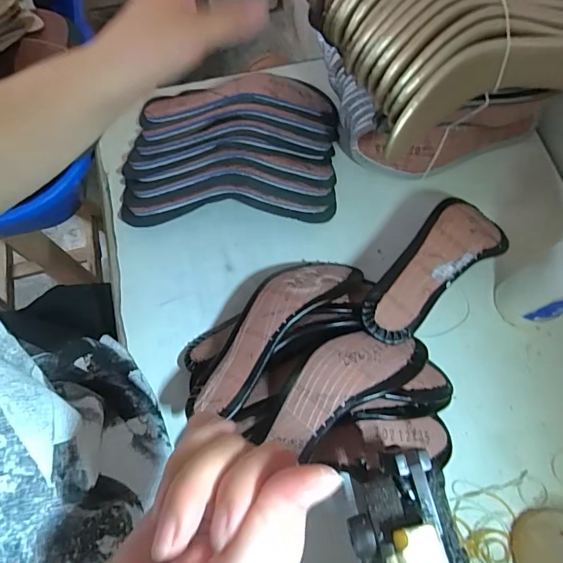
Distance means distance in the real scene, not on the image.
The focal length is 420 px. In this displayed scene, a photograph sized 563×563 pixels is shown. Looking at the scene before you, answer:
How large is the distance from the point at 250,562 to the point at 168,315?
12.12 inches

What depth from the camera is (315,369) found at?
343 millimetres

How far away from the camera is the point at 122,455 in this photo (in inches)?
11.46

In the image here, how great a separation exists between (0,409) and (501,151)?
1.731 ft

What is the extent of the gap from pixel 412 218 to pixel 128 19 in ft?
1.078

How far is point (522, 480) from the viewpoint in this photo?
1.248 ft

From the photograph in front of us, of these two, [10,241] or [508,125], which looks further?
[10,241]

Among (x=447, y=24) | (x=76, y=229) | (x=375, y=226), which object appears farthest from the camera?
(x=76, y=229)

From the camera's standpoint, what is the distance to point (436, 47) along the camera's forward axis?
0.307m

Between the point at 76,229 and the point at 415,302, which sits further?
the point at 76,229

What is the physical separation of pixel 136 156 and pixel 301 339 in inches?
11.03

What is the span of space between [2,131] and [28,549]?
28.0 cm

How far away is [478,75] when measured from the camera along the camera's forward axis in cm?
33.5

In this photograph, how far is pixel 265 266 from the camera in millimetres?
453

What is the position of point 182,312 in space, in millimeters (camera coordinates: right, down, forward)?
(-104, 32, 438)

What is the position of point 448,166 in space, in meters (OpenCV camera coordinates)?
(0.192, -0.132, 0.479)

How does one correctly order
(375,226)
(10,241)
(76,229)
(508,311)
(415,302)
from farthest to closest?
(76,229) → (10,241) → (375,226) → (508,311) → (415,302)

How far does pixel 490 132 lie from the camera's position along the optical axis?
45.5 centimetres

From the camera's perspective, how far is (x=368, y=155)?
46.1 centimetres

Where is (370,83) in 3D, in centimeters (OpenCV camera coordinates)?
(7.1, -15.7, 33.1)

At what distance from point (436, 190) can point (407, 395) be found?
0.835 feet

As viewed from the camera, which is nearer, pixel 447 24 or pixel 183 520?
pixel 183 520

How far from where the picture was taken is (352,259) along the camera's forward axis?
453 millimetres
